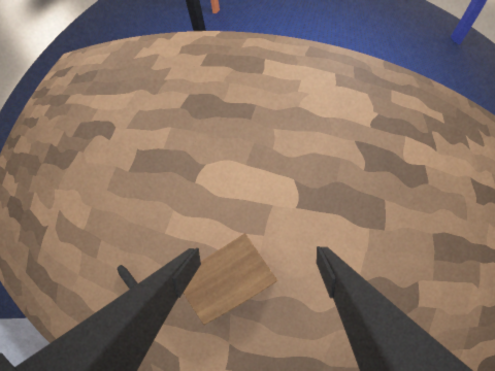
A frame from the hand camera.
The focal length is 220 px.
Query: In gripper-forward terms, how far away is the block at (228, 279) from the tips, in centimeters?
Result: Something like 5.2 centimeters.
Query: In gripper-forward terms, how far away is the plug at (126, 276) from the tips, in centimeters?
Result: Something like 6.1 centimeters.
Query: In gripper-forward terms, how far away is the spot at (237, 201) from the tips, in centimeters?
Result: Something like 11.7 centimeters.
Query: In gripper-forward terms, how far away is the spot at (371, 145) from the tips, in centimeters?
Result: Something like 15.4 centimeters.
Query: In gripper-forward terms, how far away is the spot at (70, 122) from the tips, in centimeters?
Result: Something like 18.0 centimeters.
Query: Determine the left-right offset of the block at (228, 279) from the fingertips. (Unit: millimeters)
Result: Around 29 millimeters left.
